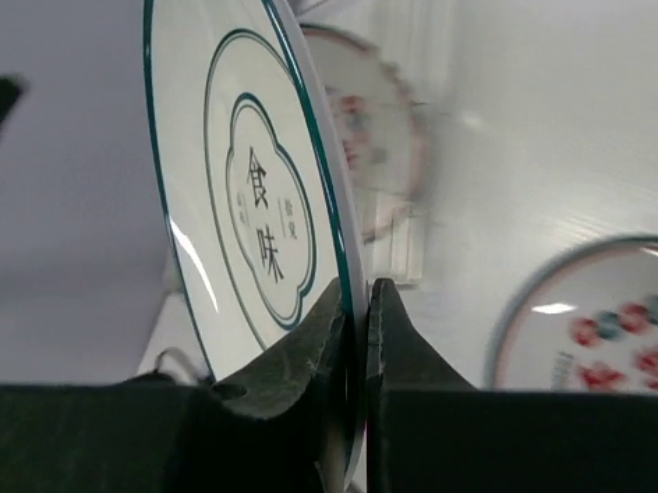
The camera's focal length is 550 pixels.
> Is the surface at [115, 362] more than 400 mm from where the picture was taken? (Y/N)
Y.
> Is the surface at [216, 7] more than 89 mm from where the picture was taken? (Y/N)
Y.
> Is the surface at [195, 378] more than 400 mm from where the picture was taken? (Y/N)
Y.
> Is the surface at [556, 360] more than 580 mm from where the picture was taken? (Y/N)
N.
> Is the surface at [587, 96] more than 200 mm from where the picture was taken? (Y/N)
Y.
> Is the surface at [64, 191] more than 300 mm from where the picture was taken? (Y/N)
Y.
